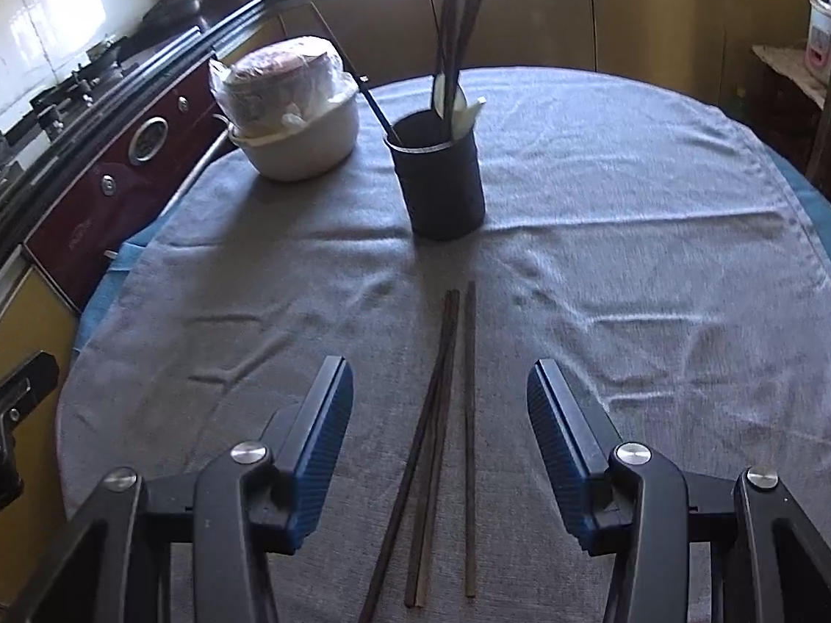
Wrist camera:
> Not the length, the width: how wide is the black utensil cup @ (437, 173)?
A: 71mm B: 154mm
A
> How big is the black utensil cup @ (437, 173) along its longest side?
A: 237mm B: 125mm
B
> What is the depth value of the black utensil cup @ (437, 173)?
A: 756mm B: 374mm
B
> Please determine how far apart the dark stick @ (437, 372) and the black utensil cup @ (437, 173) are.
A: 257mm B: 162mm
B
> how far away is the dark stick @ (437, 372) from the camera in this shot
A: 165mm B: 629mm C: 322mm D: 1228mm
C
